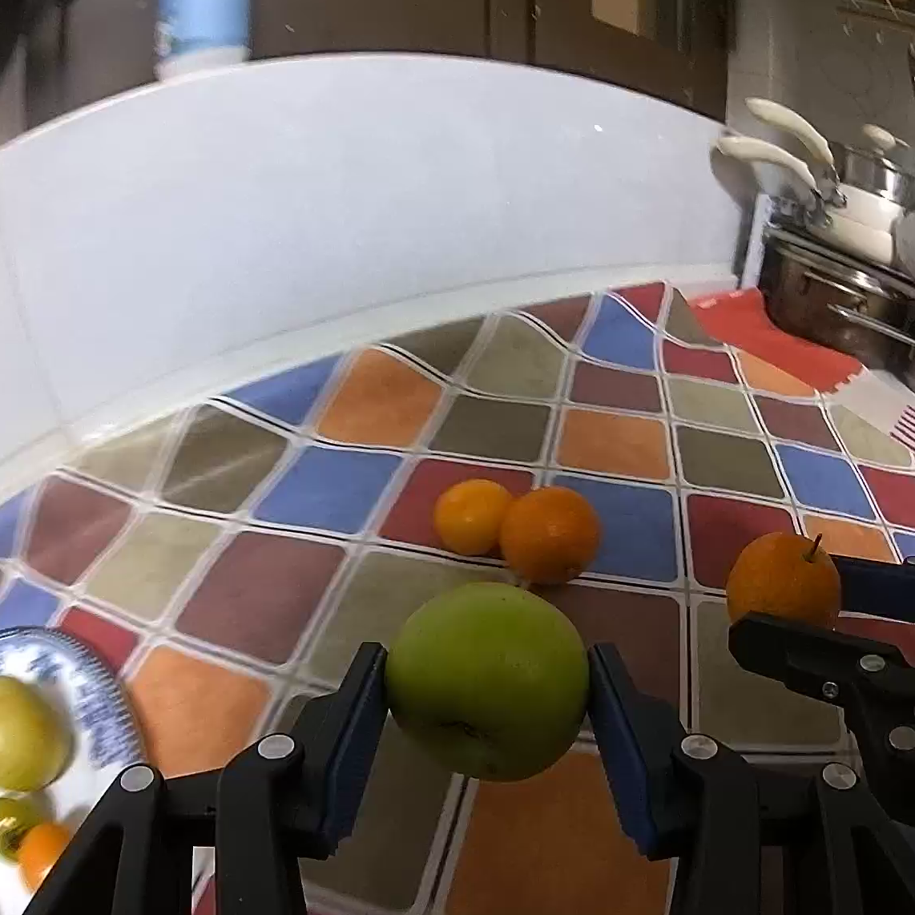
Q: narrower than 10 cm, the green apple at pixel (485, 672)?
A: yes
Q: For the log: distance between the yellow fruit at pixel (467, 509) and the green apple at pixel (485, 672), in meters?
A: 0.119 m
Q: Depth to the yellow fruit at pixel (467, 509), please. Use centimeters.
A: 21.0 cm
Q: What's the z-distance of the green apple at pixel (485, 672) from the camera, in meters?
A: 0.097 m
